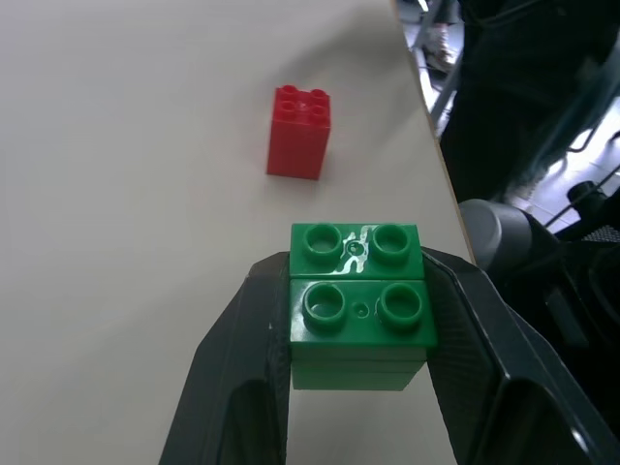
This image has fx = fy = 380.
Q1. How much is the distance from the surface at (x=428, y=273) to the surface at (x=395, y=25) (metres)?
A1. It comes to 0.360 metres.

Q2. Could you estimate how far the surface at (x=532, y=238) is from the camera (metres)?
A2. About 0.371 metres.

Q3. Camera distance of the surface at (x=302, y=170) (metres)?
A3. Approximately 0.208 metres.

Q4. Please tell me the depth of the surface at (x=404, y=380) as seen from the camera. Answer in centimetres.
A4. Around 9.6 centimetres.

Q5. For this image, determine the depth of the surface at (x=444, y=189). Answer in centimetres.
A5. Roughly 22.5 centimetres from the viewpoint.

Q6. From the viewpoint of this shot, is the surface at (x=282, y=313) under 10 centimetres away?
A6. yes

